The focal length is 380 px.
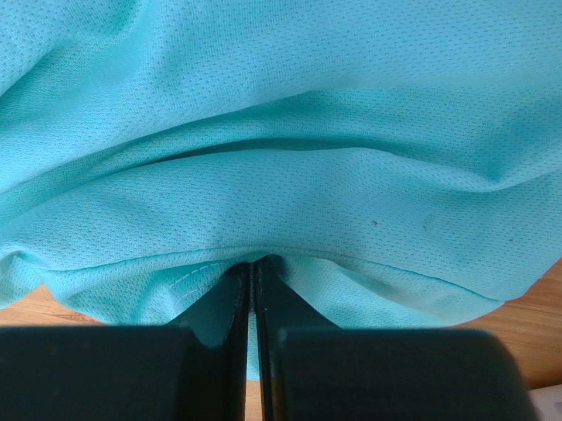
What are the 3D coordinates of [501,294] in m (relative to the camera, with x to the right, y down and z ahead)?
(0.081, 0.031, 0.144)

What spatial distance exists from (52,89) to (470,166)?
13.4 centimetres

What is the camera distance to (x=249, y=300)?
0.092 meters

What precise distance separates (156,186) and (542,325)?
0.177 meters

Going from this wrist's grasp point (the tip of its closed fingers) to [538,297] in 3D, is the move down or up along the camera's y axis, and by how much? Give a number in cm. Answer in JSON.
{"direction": "down", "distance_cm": 2.0}

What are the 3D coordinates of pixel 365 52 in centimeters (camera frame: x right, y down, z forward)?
(2.4, -4.5, 10.8)

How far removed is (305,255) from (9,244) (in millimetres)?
97

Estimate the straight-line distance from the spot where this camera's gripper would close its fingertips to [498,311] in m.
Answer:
0.111

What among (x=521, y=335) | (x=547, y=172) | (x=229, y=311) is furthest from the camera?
(x=521, y=335)

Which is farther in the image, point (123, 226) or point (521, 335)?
point (521, 335)

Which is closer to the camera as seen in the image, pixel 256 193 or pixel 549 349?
pixel 256 193

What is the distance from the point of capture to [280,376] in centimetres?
3.3

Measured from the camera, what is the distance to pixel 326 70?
0.360 ft

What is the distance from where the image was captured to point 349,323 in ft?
0.509

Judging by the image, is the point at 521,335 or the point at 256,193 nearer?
the point at 256,193

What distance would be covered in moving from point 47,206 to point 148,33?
6.5 cm

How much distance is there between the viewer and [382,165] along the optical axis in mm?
124

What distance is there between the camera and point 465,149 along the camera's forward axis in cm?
12.7

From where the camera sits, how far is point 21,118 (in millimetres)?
109

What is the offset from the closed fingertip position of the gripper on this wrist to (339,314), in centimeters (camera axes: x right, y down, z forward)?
(3.4, 2.5, 0.3)

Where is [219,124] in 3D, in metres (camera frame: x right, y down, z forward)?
(-0.019, -0.027, 0.118)

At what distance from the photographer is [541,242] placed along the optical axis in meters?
0.137

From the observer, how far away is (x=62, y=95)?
0.108 metres

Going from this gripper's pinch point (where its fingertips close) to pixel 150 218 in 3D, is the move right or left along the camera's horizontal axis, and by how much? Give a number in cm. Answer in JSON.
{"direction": "left", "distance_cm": 3.0}

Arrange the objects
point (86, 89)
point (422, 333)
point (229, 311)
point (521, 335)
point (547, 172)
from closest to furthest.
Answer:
point (422, 333) < point (229, 311) < point (86, 89) < point (547, 172) < point (521, 335)

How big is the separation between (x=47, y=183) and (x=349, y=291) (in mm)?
116

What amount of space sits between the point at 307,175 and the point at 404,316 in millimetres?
76
